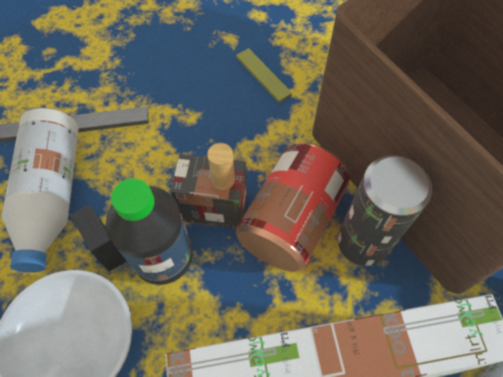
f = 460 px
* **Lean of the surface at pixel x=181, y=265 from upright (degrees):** 0°
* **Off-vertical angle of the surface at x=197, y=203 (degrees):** 0°
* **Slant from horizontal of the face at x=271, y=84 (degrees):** 1°
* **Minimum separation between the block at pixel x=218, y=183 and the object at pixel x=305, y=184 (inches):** 0.2 inches
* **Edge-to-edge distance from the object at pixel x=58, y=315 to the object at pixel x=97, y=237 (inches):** 0.5 inches
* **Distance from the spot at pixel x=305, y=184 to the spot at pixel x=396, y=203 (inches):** 3.9 inches
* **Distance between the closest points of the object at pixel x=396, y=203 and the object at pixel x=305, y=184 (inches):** 0.5 inches
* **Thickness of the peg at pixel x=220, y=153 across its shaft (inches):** 0.8 inches
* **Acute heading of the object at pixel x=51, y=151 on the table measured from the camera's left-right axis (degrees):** 86°
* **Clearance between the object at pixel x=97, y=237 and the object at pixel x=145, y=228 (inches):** 0.2 inches
